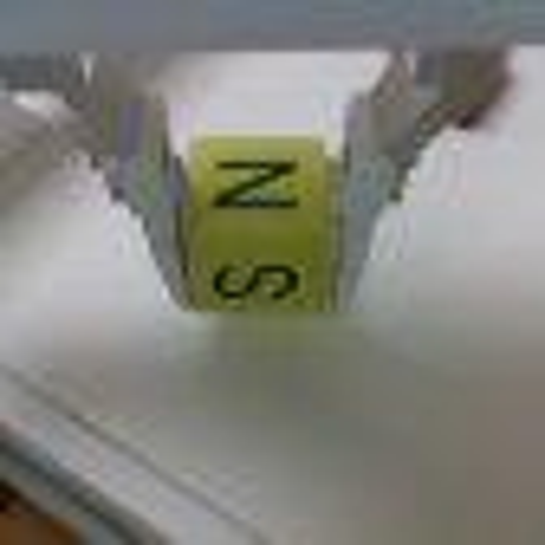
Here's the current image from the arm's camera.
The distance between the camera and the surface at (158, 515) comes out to 18.1 centimeters.
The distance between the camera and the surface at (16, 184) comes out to 24.9 centimeters.
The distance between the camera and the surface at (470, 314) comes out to 20.8 centimeters.
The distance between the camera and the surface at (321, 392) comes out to 19.7 centimeters.
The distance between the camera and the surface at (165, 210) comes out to 16.7 centimeters.
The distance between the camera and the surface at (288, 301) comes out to 20.5 centimeters.
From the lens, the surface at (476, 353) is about 20.1 centimeters away.
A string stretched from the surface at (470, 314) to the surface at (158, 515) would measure 10.7 centimeters.
